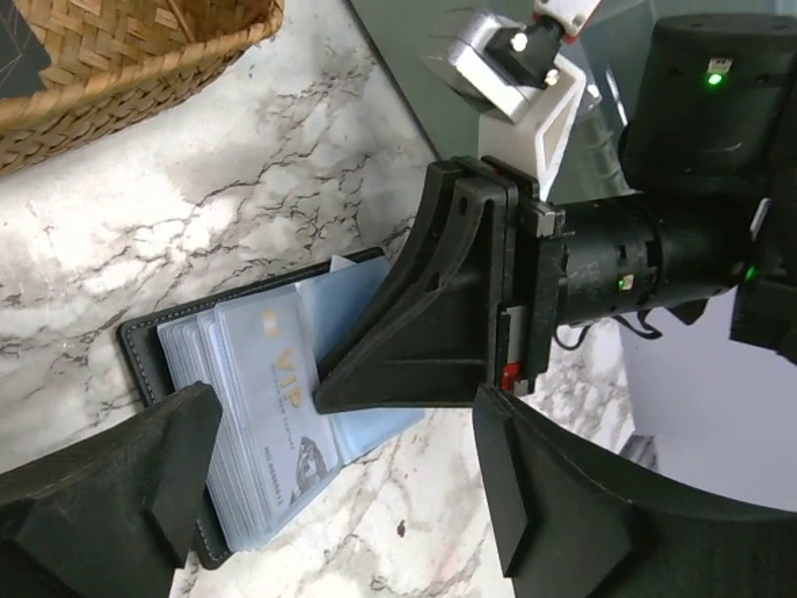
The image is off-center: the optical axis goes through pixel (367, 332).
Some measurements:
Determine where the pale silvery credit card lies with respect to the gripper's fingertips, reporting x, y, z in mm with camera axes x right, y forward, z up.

(-26, 81, -30)

